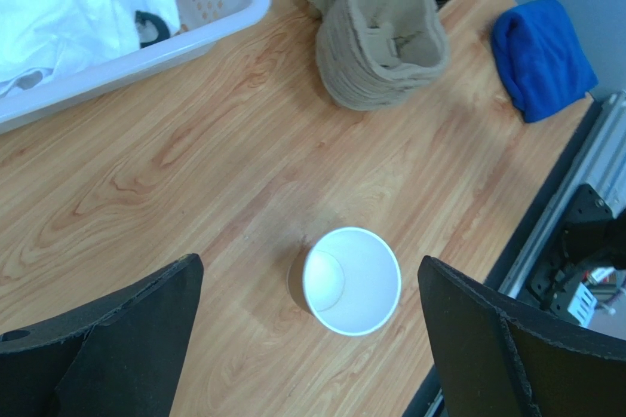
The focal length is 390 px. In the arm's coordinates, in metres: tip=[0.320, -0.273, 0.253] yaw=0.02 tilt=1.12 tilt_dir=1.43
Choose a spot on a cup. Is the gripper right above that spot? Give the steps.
Cup: at (352, 278)
Going straight down, the gripper lands at: (230, 290)
Gap right in the image ~ 0.120 m
Gap up in the image ~ 0.014 m
Image right, in the arm's axes = (cos(yaw), sin(yaw)) = (cos(0.02), sin(0.02)) = (1.000, 0.020)
Image up, in the arm's axes = (-sin(yaw), cos(yaw)) = (-0.020, 1.000)
Move = gap right * image right + gap up * image up = 0.120 * (1.000, 0.020) + 0.014 * (-0.020, 1.000) = (0.120, 0.016) m
Target = tip + move = (0.320, -0.273) + (0.120, 0.016) = (0.440, -0.257) m
Distance to move = sqrt(0.120**2 + 0.016**2) = 0.121 m
Lined up (within 0.02 m)? 0.121 >= 0.02, so no
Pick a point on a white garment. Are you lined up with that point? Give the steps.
White garment: at (5, 45)
Going straight down, the gripper lands at: (230, 290)
Gap right in the image ~ -0.177 m
Gap up in the image ~ 0.161 m
Image right, in the arm's axes = (cos(yaw), sin(yaw)) = (cos(0.02), sin(0.02)) = (1.000, 0.020)
Image up, in the arm's axes = (-sin(yaw), cos(yaw)) = (-0.020, 1.000)
Move = gap right * image right + gap up * image up = -0.177 * (1.000, 0.020) + 0.161 * (-0.020, 1.000) = (-0.180, 0.157) m
Target = tip + move = (0.320, -0.273) + (-0.180, 0.157) = (0.140, -0.116) m
Distance to move = sqrt((-0.180)**2 + 0.157**2) = 0.239 m
Lined up (within 0.02 m)? 0.239 >= 0.02, so no
